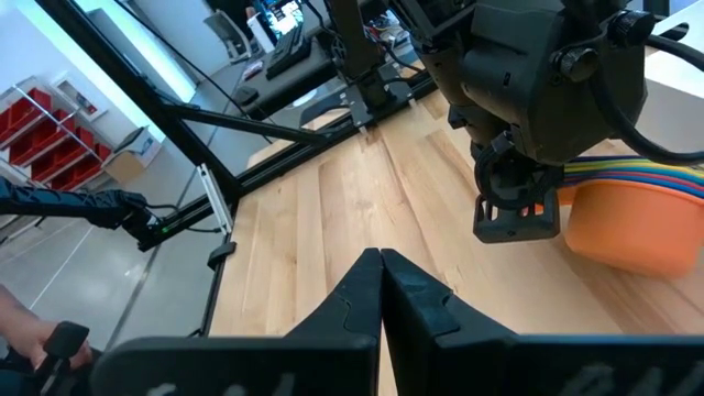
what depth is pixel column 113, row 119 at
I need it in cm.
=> That's 446.5 centimeters.
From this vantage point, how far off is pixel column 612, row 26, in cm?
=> Approximately 15.0 centimeters.
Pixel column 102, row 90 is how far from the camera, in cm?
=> Looks like 433.2 centimeters.
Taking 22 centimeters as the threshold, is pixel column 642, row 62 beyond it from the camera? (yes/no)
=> No
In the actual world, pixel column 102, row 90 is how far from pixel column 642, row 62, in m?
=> I get 5.376 meters.
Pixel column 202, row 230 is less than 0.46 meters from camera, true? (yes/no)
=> No
